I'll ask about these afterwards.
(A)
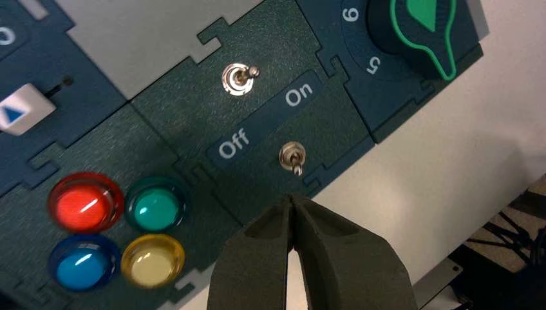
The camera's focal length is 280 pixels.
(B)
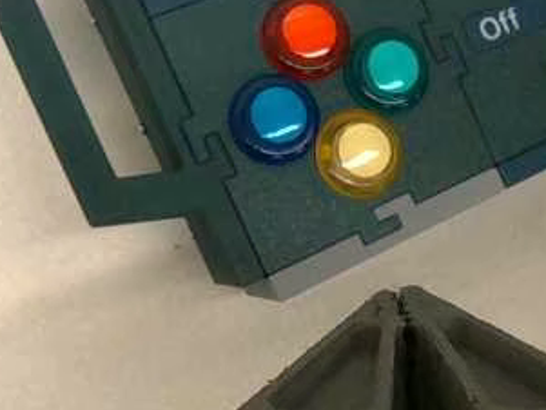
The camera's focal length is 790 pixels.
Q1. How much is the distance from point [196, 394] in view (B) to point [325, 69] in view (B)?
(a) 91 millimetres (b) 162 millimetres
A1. b

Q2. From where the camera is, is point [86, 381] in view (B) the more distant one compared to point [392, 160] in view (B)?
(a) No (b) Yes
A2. b

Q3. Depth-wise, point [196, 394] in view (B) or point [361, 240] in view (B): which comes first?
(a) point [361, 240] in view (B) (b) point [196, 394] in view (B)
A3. a

